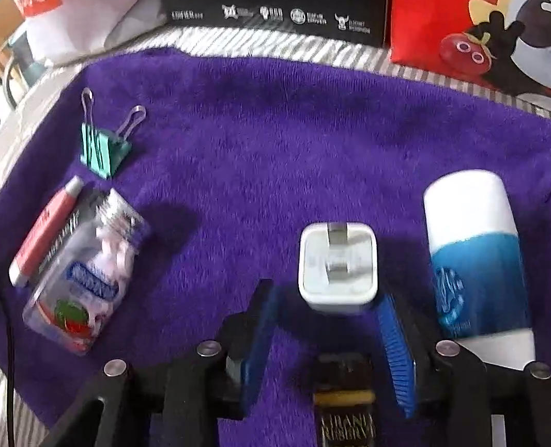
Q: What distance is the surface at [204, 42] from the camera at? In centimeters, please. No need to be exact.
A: About 24cm
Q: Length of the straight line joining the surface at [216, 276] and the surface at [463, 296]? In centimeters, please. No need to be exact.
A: About 10cm
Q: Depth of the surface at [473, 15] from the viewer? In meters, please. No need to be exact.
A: About 0.12m
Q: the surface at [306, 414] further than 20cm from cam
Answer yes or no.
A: No
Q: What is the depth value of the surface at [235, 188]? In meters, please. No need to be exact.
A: About 0.16m
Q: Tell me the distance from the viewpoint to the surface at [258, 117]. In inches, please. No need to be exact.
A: About 7in
